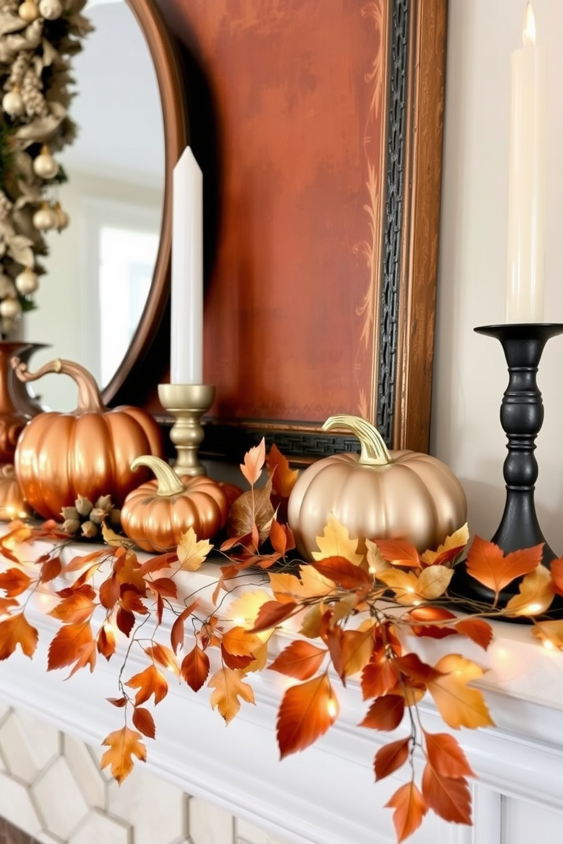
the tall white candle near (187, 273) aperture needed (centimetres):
3
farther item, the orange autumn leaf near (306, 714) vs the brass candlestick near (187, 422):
brass candlestick
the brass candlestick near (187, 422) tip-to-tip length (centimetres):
8
